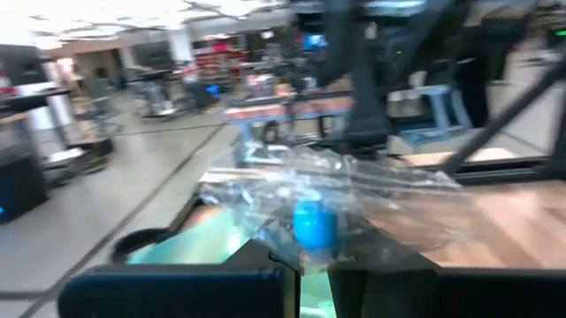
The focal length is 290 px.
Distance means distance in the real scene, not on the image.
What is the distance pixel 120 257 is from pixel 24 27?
17.662 feet

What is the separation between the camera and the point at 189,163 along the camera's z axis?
3.476 meters

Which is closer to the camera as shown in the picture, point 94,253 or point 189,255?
point 189,255

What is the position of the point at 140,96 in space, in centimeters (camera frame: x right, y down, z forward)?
(-276.5, -124.0, 544.5)

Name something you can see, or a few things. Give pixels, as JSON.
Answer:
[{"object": "wrapped toothbrush", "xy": [301, 252]}]

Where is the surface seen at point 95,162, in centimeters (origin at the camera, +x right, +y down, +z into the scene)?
(-265.1, 2.2, 398.6)

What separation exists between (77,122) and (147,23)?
2.049 meters

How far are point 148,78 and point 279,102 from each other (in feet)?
15.093

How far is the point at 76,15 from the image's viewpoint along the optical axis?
4370mm

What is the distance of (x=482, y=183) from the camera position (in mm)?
556

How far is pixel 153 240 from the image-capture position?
1.524 ft

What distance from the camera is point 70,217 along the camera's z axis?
8.450 ft

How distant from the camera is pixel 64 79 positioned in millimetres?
4537

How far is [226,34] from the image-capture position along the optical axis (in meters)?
4.996

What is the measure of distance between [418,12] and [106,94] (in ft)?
19.615

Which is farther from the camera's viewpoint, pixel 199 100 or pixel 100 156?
pixel 199 100

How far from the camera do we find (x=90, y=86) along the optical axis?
191.09 inches
